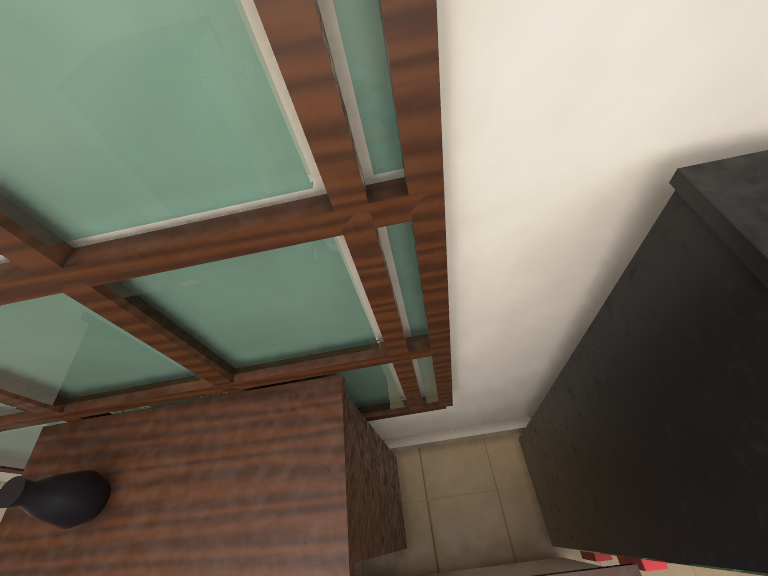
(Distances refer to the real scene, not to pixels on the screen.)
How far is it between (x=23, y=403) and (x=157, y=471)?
458mm

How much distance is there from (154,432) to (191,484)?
243 millimetres

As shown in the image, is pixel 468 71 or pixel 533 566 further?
pixel 533 566

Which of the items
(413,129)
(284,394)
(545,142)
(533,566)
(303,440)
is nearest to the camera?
(413,129)

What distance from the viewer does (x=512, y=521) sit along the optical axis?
1.987 m

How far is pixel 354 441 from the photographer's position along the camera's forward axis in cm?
124.8

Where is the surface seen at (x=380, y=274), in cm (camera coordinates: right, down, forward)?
(-0.8, -2.9, 75.6)

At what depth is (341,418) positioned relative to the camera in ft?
3.540

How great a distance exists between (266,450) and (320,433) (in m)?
0.171

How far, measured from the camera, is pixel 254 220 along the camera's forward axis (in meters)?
0.623

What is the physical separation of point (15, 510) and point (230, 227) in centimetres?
127.1

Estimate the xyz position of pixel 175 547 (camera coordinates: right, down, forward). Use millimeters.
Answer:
(-568, 707, 956)

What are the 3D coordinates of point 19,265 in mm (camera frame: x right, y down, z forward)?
(-646, -40, 622)

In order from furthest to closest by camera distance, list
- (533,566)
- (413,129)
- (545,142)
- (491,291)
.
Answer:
(533,566) → (491,291) → (545,142) → (413,129)

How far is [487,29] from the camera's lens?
1.540ft

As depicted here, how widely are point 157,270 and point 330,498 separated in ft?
2.404

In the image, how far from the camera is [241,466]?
104.8 centimetres

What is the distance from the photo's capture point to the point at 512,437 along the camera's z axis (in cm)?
222.9

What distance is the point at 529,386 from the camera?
5.578 ft

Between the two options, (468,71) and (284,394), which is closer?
(468,71)

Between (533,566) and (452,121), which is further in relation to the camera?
(533,566)

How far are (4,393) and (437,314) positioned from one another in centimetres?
126.9

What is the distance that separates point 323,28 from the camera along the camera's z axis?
41.9 centimetres
